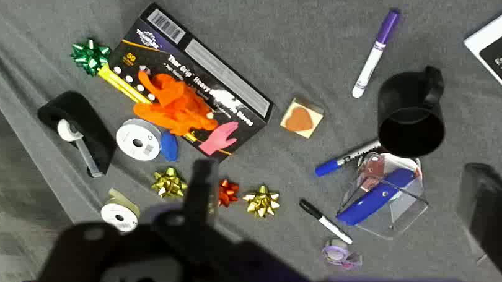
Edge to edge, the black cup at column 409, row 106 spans 3.1 inches.
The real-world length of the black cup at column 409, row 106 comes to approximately 4.7 inches.
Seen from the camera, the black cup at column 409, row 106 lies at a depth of 22.8 inches.
